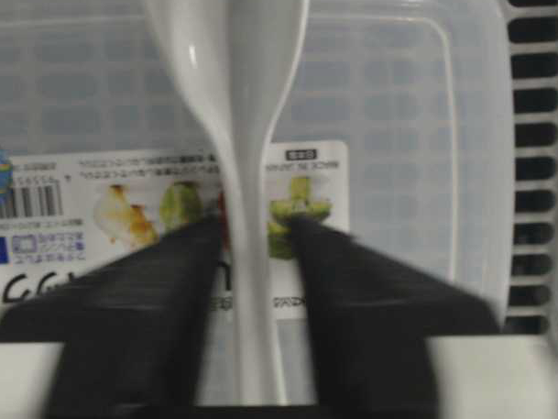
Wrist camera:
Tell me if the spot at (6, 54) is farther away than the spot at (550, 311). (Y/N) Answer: N
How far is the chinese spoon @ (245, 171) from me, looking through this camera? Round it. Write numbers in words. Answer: seventeen centimetres
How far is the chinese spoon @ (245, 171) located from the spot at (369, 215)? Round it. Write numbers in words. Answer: four centimetres
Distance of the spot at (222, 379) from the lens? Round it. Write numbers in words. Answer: eighteen centimetres
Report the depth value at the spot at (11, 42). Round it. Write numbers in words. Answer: sixteen centimetres
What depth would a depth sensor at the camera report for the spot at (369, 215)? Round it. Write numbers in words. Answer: seventeen centimetres
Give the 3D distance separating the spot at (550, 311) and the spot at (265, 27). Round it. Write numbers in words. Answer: nineteen centimetres
